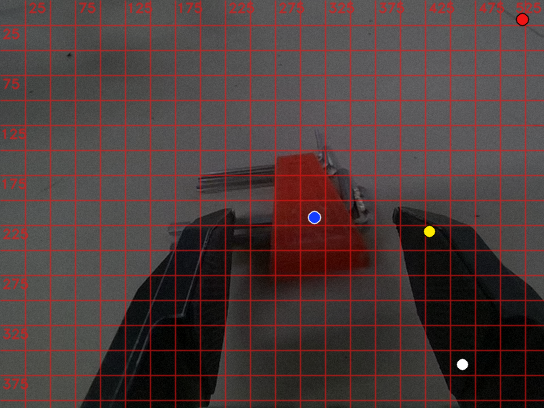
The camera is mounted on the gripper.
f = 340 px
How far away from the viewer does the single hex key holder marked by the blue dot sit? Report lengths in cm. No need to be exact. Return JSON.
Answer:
{"answer_cm": 10}
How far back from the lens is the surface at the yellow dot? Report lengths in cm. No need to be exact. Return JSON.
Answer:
{"answer_cm": 8}
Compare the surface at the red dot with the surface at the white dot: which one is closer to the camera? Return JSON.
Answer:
{"answer": "surface at the white dot"}
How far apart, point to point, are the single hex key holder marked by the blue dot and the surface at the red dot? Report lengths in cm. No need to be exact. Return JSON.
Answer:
{"answer_cm": 18}
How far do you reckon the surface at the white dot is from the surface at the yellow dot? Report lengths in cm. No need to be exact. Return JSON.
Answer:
{"answer_cm": 3}
